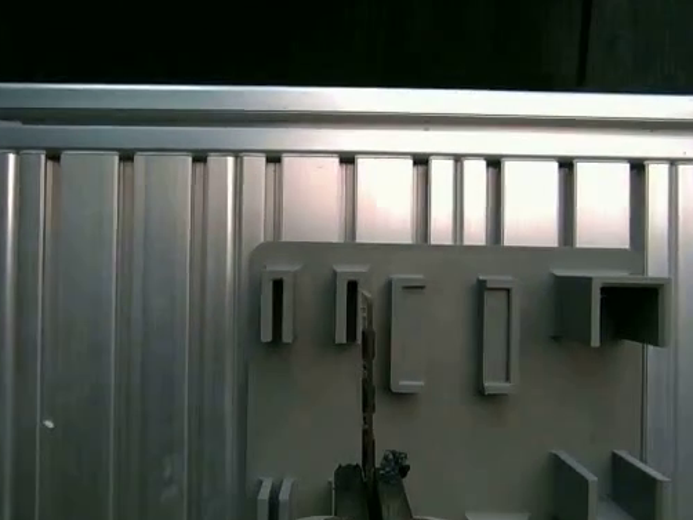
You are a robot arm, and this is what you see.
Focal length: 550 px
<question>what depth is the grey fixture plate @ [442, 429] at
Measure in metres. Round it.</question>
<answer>0.29 metres</answer>
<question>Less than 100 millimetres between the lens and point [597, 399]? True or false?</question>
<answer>False</answer>
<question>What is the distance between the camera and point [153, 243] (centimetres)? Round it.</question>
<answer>29 centimetres</answer>
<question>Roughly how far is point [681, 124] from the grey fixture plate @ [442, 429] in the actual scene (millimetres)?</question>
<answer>210 millimetres</answer>
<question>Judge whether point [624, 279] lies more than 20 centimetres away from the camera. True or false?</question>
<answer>True</answer>
